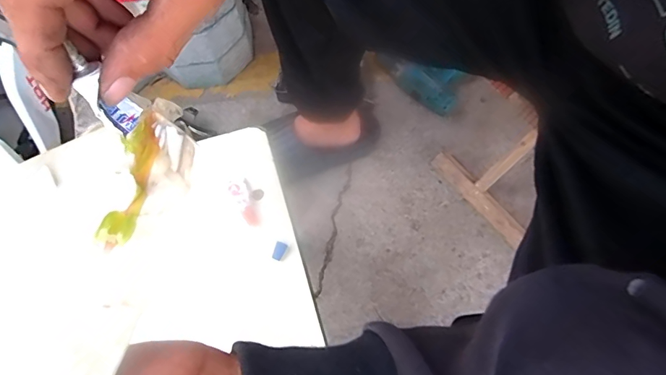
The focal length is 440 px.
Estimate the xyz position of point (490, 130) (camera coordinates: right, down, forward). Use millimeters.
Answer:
(292, -107, 841)

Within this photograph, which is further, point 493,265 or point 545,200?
point 493,265

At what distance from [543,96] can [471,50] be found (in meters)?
0.078

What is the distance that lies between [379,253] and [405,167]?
16.9 centimetres

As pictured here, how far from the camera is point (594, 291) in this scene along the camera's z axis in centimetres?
21.4

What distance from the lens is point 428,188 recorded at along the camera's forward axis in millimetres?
801

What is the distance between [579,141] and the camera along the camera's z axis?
36.8cm

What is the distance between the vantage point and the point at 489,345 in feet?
0.568

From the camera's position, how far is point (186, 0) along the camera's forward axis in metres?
0.170

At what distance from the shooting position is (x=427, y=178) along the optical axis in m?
0.809

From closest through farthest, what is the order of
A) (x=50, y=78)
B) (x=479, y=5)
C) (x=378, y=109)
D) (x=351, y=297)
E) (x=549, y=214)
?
(x=50, y=78)
(x=549, y=214)
(x=479, y=5)
(x=351, y=297)
(x=378, y=109)

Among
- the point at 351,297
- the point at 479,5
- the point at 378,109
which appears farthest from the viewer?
the point at 378,109

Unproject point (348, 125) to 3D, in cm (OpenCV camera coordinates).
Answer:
(2.7, -11.1, 78.5)

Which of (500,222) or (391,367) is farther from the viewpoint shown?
(500,222)

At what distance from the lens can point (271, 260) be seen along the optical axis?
396 millimetres

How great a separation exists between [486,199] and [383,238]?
0.599 feet

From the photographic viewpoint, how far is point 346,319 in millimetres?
720

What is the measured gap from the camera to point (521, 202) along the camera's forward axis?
2.622 ft

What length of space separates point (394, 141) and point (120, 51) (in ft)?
2.266

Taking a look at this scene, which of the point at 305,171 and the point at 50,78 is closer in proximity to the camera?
the point at 50,78

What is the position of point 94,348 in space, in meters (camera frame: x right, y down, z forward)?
(-0.080, 0.054, 0.143)

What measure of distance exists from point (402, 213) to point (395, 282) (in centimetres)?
12.1
